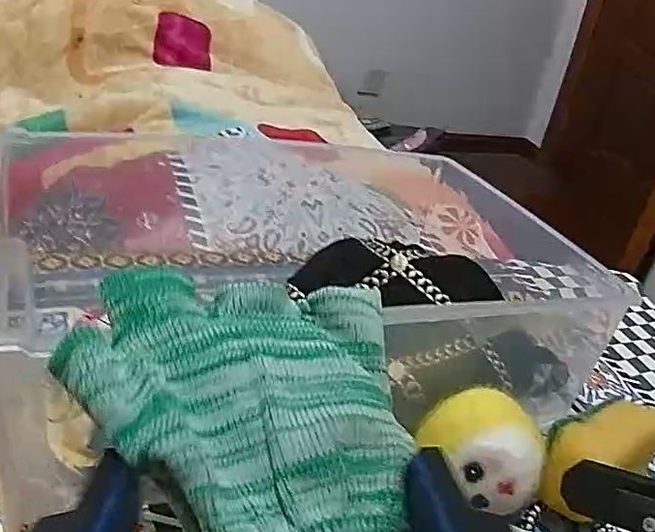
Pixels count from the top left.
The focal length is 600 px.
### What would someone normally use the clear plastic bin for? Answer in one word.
Storage

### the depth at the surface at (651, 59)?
Approximately 72.1 in

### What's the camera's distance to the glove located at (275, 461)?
Approximately 4.1 in

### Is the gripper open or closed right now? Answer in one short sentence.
The gripper's jaws look open, with the green knitted item between them.

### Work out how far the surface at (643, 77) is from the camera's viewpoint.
Approximately 73.7 in

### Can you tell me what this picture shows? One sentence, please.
A green striped knitted glove is held in front of a clear plastic bin with a black item trimmed in gold chain inside it, beside a yellow and white plush toy, with patterned bedding and a brown wooden door in the background.

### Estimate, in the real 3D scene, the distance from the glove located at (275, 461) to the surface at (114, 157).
Approximately 8.2 in

